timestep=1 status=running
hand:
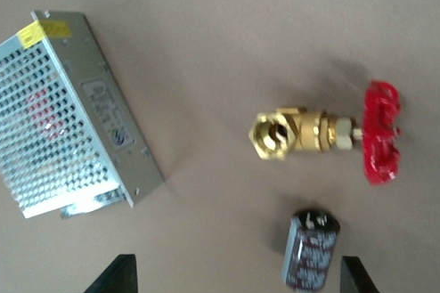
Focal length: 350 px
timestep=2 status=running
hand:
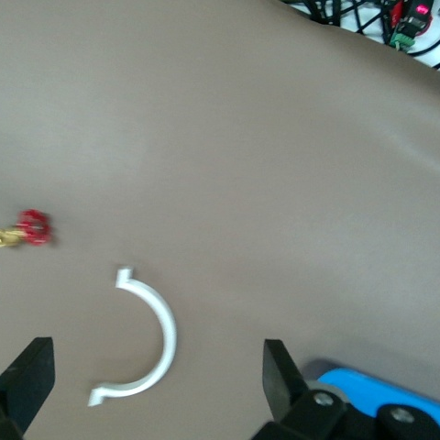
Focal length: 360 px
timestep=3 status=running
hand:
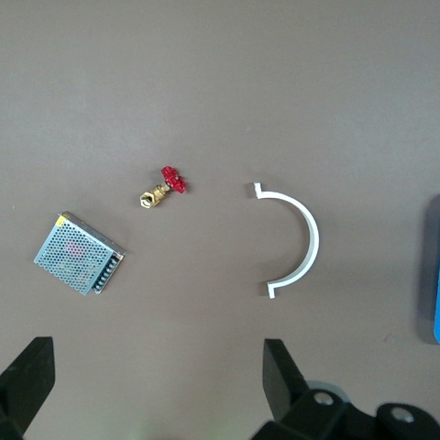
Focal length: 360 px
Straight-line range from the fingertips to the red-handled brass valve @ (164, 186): 444 mm.
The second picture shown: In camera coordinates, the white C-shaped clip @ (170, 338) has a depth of 485 mm.
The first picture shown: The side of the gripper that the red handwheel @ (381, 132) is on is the right.
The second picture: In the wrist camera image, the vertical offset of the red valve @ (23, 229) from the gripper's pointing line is 28 mm up.
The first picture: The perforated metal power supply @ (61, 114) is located 151 mm from the end effector's fingertips.
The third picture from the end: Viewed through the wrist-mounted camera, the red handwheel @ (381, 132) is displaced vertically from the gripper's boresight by 67 mm up.
